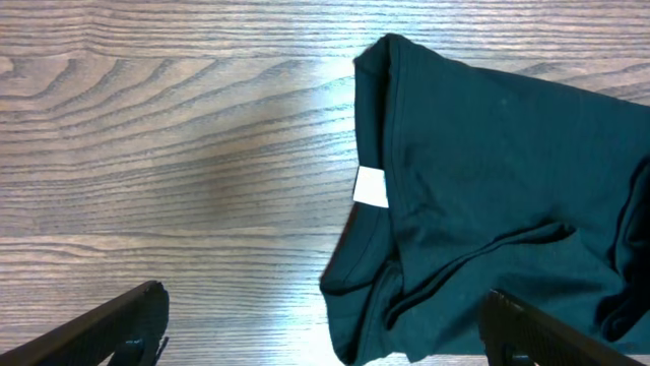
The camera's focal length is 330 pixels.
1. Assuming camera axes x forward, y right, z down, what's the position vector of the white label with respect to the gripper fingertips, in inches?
(5.8, 1.3, -1.5)
